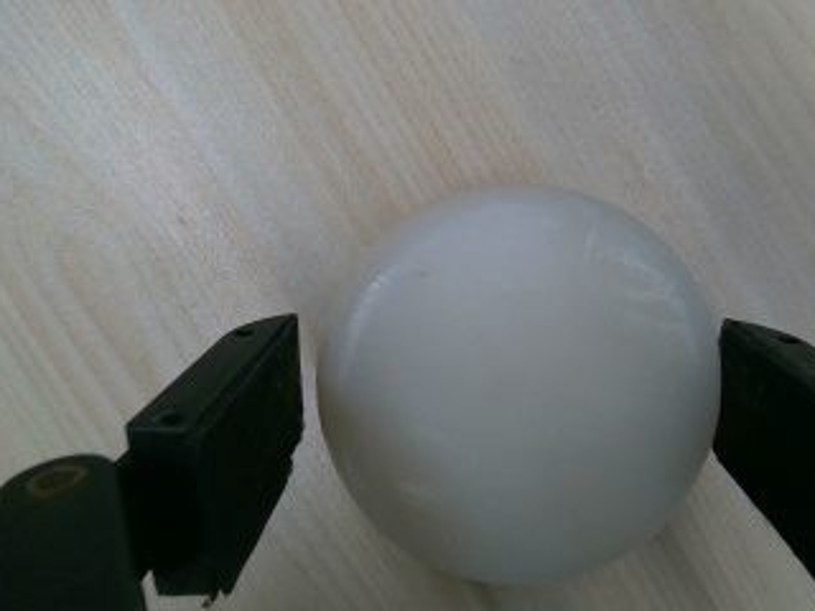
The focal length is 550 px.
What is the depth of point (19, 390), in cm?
11.7
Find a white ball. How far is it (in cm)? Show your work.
Position in the image: (520, 360)
Opposite edges: (319, 384), (719, 384)
Size in pixels = 719 - 319 = 400 px
Physical size ≈ 5.7 cm
Depth = focal length · physical size / size in pixels = 550 · 5.7 / 400 = 7.8 cm
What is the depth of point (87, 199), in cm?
11.3
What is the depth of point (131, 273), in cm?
11.5
